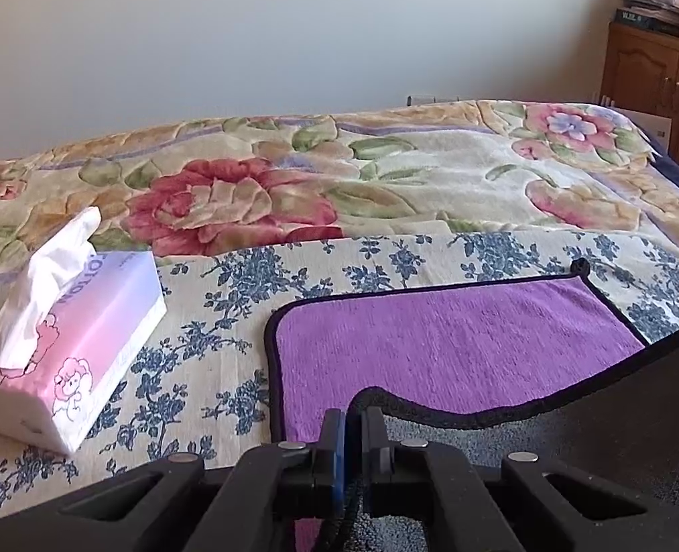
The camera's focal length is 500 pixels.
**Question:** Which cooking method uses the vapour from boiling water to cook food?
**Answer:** Steaming

**Question:** Which of the two, the blue-flowered cloth at (x=218, y=311) or the floral blanket at (x=352, y=175), is further from the camera?
**Answer:** The floral blanket lies farther out.

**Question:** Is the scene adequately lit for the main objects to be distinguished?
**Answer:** Yes, the scene is bright enough for the main objects to be seen clearly.

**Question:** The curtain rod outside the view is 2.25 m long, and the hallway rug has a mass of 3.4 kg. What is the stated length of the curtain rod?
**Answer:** The curtain rod is stated to be 2.25 m long.

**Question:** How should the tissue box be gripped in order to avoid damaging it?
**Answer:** It should be held gently by its sides so that the thin cardboard is not crushed.

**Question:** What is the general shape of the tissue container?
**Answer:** A rectangular box

